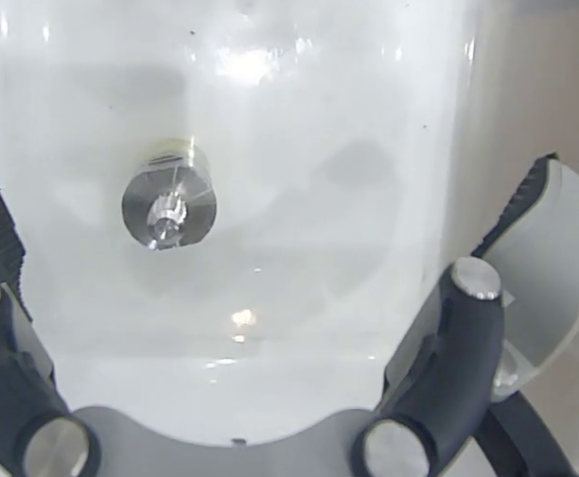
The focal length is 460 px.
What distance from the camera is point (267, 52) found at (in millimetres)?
151

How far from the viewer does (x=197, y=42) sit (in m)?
0.145

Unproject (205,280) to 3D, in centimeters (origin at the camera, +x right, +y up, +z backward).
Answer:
(-3.3, -1.6, -17.6)

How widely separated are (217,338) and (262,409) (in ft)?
0.125

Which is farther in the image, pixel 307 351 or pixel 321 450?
pixel 307 351

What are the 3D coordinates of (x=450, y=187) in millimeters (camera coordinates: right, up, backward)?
(62, 20, -182)

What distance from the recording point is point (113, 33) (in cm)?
13.8

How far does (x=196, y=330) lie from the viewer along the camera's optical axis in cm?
18.3

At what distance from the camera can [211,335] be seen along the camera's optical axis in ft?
0.608

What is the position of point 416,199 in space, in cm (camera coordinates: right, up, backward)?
(4.9, 1.5, -18.3)

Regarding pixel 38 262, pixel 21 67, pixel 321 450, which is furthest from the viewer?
pixel 38 262

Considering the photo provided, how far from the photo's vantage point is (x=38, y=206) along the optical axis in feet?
0.504

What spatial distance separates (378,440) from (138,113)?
0.127m

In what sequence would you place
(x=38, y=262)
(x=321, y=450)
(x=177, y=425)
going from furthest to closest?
(x=177, y=425) > (x=38, y=262) > (x=321, y=450)

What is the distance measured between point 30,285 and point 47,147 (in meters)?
0.052

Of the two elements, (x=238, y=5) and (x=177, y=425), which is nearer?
(x=238, y=5)

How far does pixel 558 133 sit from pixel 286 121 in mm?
86

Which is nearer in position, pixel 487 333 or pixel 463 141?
pixel 487 333

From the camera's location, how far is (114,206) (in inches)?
6.27

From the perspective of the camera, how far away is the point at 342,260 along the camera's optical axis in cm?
18.5

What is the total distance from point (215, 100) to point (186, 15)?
31mm

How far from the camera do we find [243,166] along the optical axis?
164 millimetres

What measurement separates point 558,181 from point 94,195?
5.50 inches
